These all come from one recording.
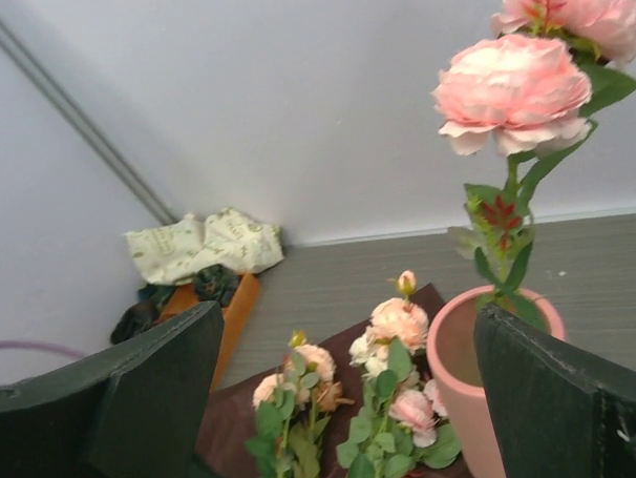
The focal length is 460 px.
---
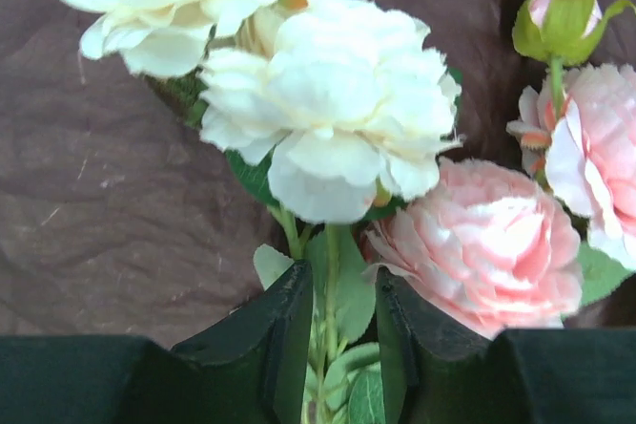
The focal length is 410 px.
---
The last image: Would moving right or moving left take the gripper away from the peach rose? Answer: left
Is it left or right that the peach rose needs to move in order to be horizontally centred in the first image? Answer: left
